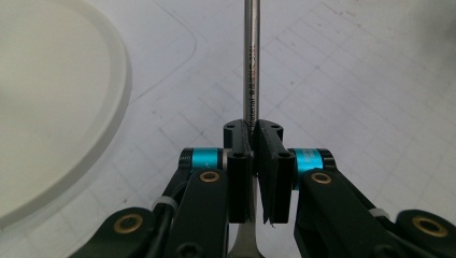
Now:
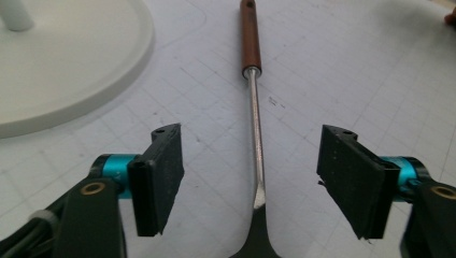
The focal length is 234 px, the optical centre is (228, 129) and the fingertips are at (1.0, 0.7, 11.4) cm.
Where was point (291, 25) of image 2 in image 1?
[304, 47]
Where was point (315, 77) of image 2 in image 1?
[327, 134]
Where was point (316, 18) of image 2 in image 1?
[337, 34]
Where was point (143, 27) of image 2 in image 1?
[115, 67]
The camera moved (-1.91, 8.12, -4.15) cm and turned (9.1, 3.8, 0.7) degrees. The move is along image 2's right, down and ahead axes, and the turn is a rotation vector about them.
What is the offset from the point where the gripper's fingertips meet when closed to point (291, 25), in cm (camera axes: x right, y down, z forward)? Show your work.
Same point in image 1: (304, 47)
Lens distortion: small
With the camera's turn undone = (304, 47) rotated by (-9.1, -3.8, -0.7) degrees = (284, 87)
Parallax in y = 87 - 25 = 62 px
Pixels from centre = 87 - 129 = -42 px
Depth = (focal length * move down - pixels from centre * move ahead) / parallax = (234 * 8.12 - (-42) * (-4.15)) / 62 = (1900.08 - 174.3) / 62 = 1725.78 / 62 = 27.8 cm
Right of the camera ~ 7.7 cm
Down from the camera ~ -12.5 cm
Offset = (right, down, depth) - fingertips = (7.7, -12.5, 27.8) - (1.0, 0.7, 11.4) = (6.7, -13.2, 16.4) cm
Would the fingertips close on that exact spot? no
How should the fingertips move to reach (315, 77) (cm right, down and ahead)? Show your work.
Same point in image 1: (327, 134)
Lens distortion: small
With the camera's turn undone = (327, 134) rotated by (-9.1, -3.8, -0.7) degrees = (311, 170)
Parallax in y = 170 - 77 = 93 px
Pixels from centre = 170 - 129 = 41 px
Depth = (focal length * move down - pixels from centre * move ahead) / parallax = (234 * 8.12 - 41 * (-4.15)) / 93 = (1900.08 - (-170.15)) / 93 = 2070.23 / 93 = 22.3 cm
Right of the camera = (x - centre x) * depth / focal length = (315 - 228) * 22.3 / 234 = 8.3 cm
Down from the camera = (y - centre y) * depth / focal length = (77 - 129) * 22.3 / 234 = -5.0 cm
Offset = (right, down, depth) - fingertips = (8.3, -5.0, 22.3) - (1.0, 0.7, 11.4) = (7.3, -5.7, 10.9) cm
Would the fingertips close on that exact spot? no
